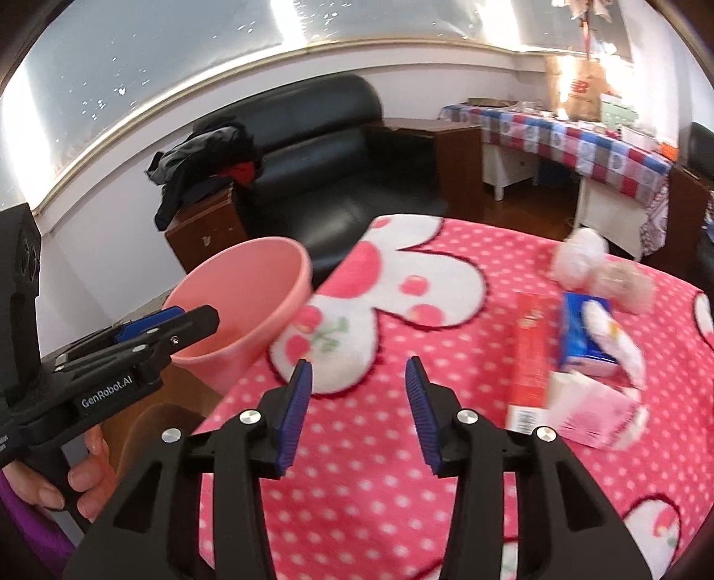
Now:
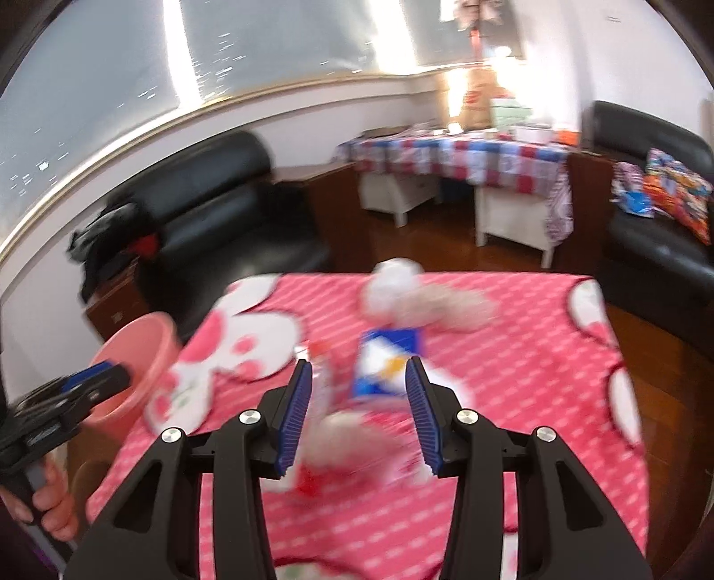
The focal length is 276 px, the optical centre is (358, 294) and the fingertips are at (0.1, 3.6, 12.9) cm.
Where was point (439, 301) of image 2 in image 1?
[630, 277]
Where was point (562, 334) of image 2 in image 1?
[691, 335]
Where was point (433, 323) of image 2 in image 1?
[616, 298]
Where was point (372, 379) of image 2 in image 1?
[598, 340]
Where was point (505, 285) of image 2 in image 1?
[655, 279]
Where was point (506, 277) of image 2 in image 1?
[654, 272]
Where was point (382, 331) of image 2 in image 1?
[581, 296]
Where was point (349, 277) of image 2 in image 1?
[522, 236]
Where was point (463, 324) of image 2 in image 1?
[634, 304]
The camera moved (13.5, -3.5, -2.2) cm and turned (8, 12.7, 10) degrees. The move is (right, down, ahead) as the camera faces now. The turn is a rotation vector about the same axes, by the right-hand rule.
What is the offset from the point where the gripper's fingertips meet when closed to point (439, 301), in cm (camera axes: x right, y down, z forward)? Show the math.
In image 1: (630, 277)
Lens distortion: too large to triangulate
Depth by eye ≈ 24.1 cm
Right of the camera ≈ 7.4 cm
Down from the camera ≈ 0.7 cm
From the fingertips = (right, down, depth) - fingertips = (7.4, 0.7, 24.1) - (0.1, 3.6, 12.9) = (7.3, -2.9, 11.2) cm
Would closing now pinch that exact spot? no
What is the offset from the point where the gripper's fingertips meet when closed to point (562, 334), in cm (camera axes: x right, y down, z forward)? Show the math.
In image 1: (691, 335)
Lens distortion: too large to triangulate
Depth by eye ≈ 21.6 cm
Right of the camera ≈ 20.3 cm
Down from the camera ≈ 4.0 cm
From the fingertips = (right, down, depth) - fingertips = (20.3, 4.0, 21.6) - (0.1, 3.6, 12.9) = (20.2, 0.4, 8.7) cm
Would closing now pinch that exact spot? no
